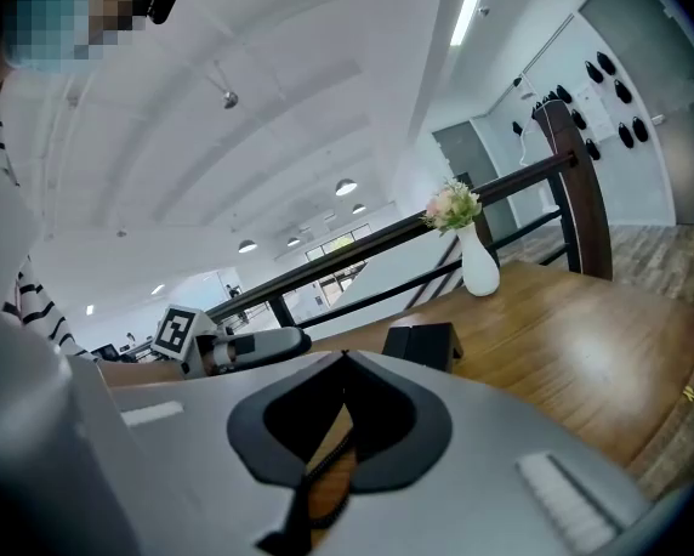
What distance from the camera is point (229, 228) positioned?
5154mm

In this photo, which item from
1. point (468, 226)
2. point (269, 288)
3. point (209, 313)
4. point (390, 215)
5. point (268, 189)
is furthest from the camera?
point (390, 215)

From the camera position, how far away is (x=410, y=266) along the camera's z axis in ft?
6.931

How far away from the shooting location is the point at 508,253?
91.25 inches

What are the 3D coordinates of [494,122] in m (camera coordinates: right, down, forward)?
(2.848, -2.900, 2.204)

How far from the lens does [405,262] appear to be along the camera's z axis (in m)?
2.142

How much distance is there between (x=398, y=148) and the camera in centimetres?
285.5

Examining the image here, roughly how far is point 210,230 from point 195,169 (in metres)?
2.396

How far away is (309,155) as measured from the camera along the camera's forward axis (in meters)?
3.810

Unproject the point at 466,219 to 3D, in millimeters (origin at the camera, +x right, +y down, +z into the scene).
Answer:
(309, -147, 409)

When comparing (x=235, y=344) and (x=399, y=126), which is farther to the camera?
(x=399, y=126)

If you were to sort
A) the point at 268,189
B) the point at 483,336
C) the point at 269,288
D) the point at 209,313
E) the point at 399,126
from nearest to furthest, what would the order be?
the point at 483,336, the point at 269,288, the point at 209,313, the point at 399,126, the point at 268,189

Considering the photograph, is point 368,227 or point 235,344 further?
point 368,227

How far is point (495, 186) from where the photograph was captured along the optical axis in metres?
0.563

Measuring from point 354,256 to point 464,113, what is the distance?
13.297 feet

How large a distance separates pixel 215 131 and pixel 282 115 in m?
1.217

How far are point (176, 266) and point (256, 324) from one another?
9.396 ft

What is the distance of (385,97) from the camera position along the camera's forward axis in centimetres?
195.7

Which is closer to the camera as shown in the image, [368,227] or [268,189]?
[268,189]

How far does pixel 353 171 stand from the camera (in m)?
4.751

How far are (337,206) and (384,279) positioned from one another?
3.944 m

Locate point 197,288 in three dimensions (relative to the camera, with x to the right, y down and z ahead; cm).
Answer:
(-463.4, 40.3, 477.0)

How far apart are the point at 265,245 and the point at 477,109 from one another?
6.705 m
